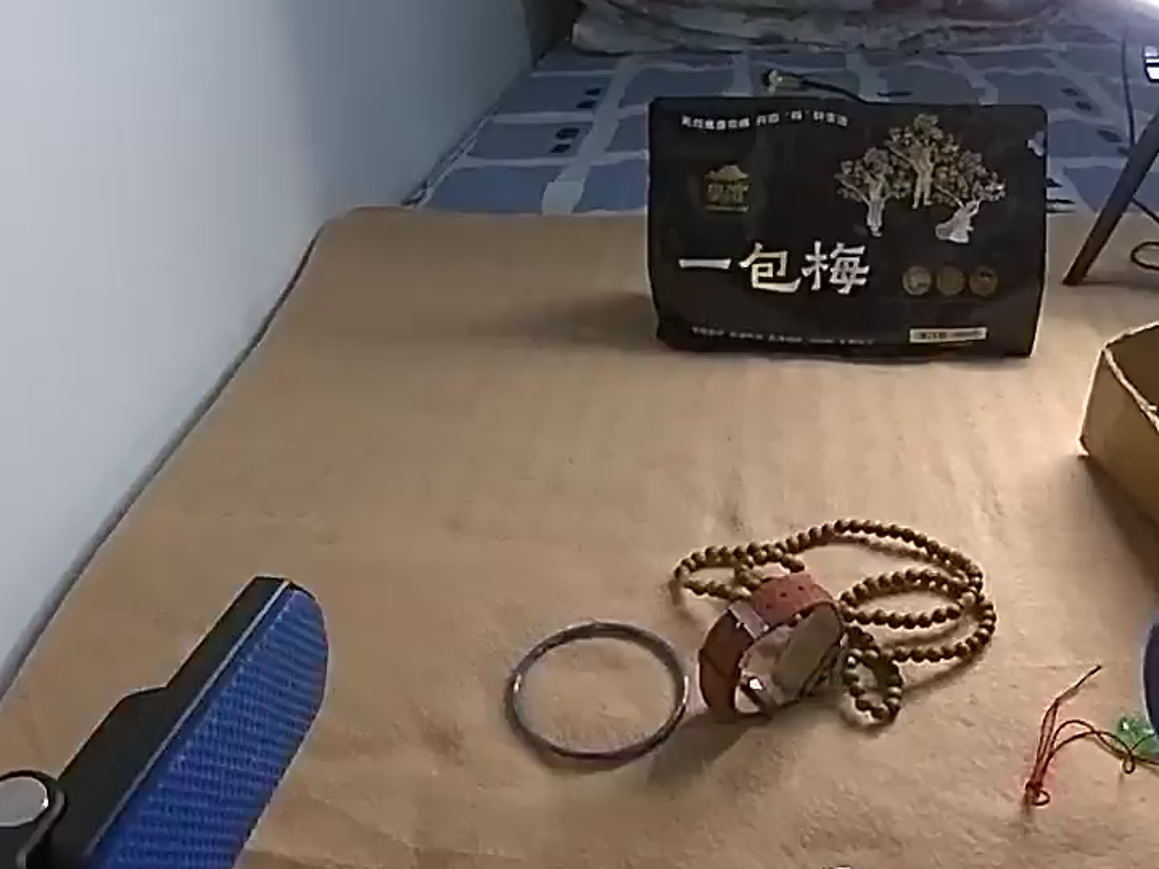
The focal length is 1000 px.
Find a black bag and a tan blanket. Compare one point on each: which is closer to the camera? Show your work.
Black bag: pixel (805, 222), depth ~ 57.9 cm
Tan blanket: pixel (457, 433), depth ~ 52.4 cm
Depths: 52.4 < 57.9
Closer: tan blanket
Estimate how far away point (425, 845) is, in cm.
30.5
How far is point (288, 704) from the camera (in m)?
0.097
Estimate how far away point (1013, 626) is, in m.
0.393
